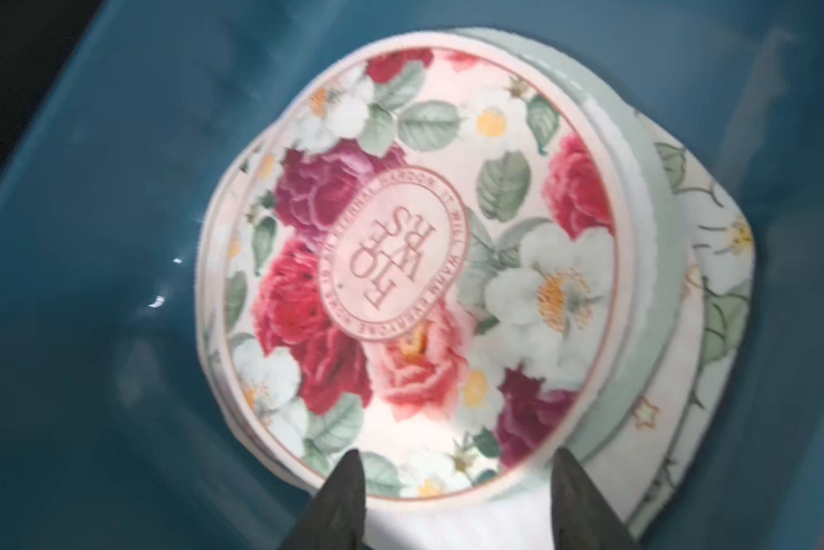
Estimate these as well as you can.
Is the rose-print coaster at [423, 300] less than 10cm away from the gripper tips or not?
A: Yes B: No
A
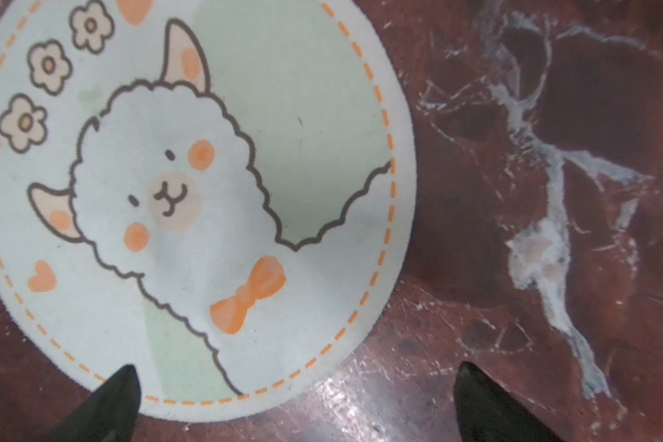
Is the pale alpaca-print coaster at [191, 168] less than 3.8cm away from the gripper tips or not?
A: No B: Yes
A
